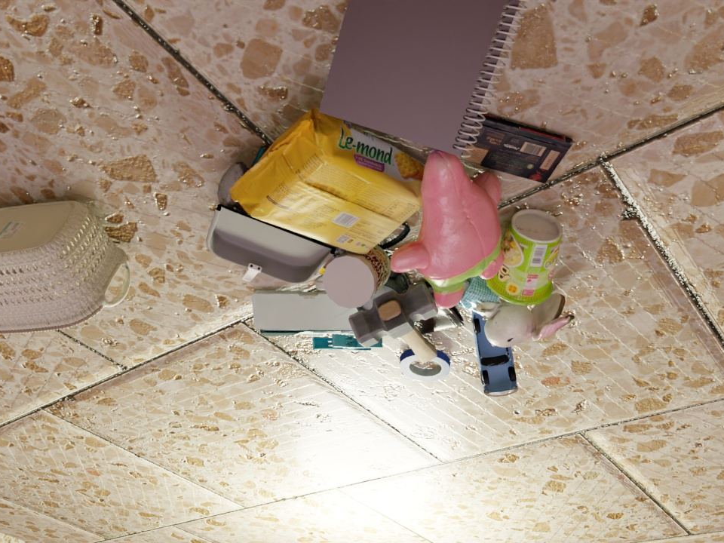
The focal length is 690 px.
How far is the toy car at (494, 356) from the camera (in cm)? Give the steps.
Edge pixels: (479, 313), (493, 396)
Actual size: about 13.5 cm
Size in pixels = sqrt((493 - 479)^2 + (396 - 313)^2) = 84 px
Distance from the camera = focal length * actual size / size in pixels = 690 * 13.5 / 84 = 110.9 cm
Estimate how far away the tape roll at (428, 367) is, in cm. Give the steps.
Edge pixels: (399, 364), (450, 366)
Actual size: about 9.3 cm
Size in pixels = sqrt((450 - 399)^2 + (366 - 364)^2) = 51 px
Distance from the camera = focal length * actual size / size in pixels = 690 * 9.3 / 51 = 125.8 cm
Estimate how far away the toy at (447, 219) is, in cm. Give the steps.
Edge pixels: (487, 172), (439, 307)
Actual size: about 18.1 cm
Size in pixels = sqrt((487 - 439)^2 + (307 - 172)^2) = 143 px
Distance from the camera = focal length * actual size / size in pixels = 690 * 18.1 / 143 = 87.3 cm
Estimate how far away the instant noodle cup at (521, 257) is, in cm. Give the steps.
Edge pixels: (546, 211), (511, 303)
Actual size: about 13.7 cm
Size in pixels = sqrt((546 - 511)^2 + (303 - 211)^2) = 98 px
Distance from the camera = focal length * actual size / size in pixels = 690 * 13.7 / 98 = 96.5 cm
